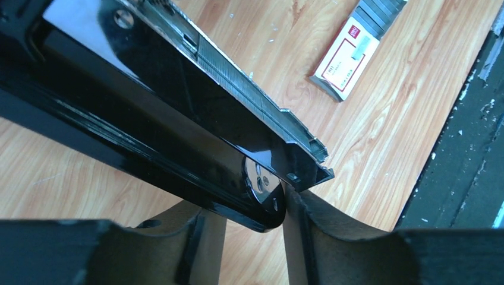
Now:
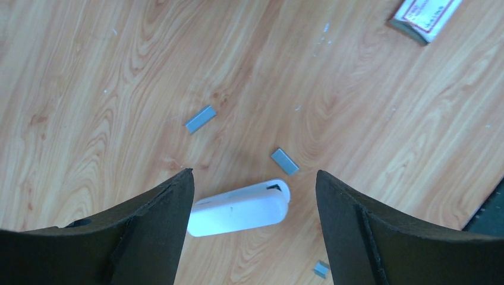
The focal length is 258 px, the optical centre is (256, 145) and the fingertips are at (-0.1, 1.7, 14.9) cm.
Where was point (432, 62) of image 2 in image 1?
[345, 117]
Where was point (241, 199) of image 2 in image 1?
out of view
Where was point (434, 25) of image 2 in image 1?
[346, 85]
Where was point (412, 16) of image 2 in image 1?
[329, 76]
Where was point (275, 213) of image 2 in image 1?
out of view
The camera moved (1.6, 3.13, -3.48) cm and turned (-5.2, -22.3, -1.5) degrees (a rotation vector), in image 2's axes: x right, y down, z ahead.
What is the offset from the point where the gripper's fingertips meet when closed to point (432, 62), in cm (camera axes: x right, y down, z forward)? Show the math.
Match in image 1: (345, 117)
Lens distortion: small
Without the rotation = (345, 117) rotated by (5.2, 22.3, 1.5) degrees = (487, 87)
Disparity in x = 487 - 432 = 55 px
Pixels from centre = 487 - 256 = 231 px
Depth = (focal length * move right - pixels from centre * move ahead) / disparity = (258 * 1.6 - 231 * (-3.48)) / 55 = (412.8 - (-803.88)) / 55 = 1216.68 / 55 = 22.1 cm
Right of the camera ≈ 15.3 cm
Down from the camera ≈ -7.2 cm
From the fingertips = (right, down, depth) - fingertips = (15.3, -7.2, 22.1) - (-0.1, 1.7, 14.9) = (15.4, -8.9, 7.2) cm
Would the fingertips close on that exact spot? no
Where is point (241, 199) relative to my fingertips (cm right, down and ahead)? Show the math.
Match in image 1: out of view, so can't triangulate
Estimated depth ≈ 23.4 cm
Right of the camera = (x - centre x) * depth / focal length = (241 - 256) * 23.4 / 258 = -1.4 cm
Down from the camera = (y - centre y) * depth / focal length = (199 - 145) * 23.4 / 258 = 4.9 cm
From the fingertips = (right, down, depth) - fingertips = (-1.4, 4.9, 23.4) - (-0.1, 1.7, 14.9) = (-1.3, 3.2, 8.5) cm
Would the fingertips close on that exact spot? no
